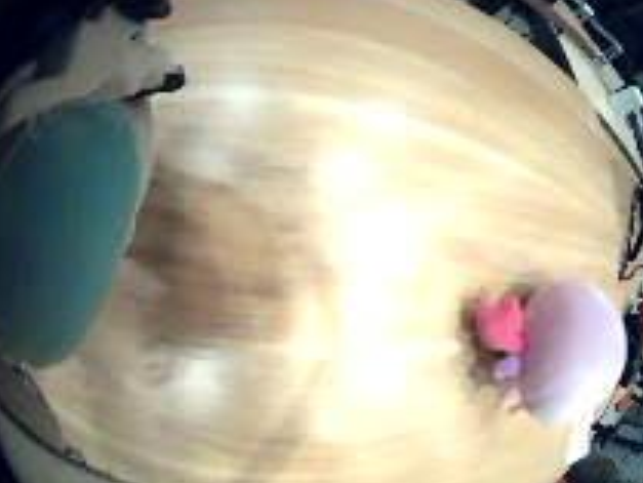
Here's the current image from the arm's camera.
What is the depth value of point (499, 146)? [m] Approximately 0.160 meters.
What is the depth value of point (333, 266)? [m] Approximately 0.140 meters.
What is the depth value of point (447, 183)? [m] Approximately 0.151 meters.
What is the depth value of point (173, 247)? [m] Approximately 0.135 meters.
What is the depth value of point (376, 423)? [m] Approximately 0.130 meters.
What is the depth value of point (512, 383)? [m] Approximately 0.103 meters.
